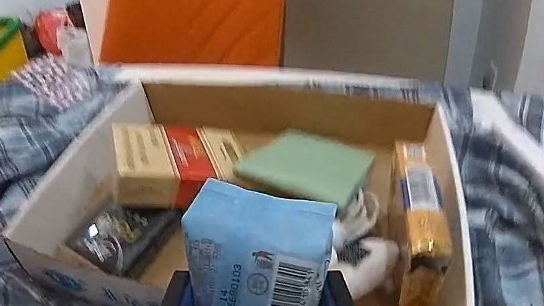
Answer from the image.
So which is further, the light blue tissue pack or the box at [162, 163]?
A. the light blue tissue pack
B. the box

B

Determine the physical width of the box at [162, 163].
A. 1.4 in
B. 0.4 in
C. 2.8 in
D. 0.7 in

C

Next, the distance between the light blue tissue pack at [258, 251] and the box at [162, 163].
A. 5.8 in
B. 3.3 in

A

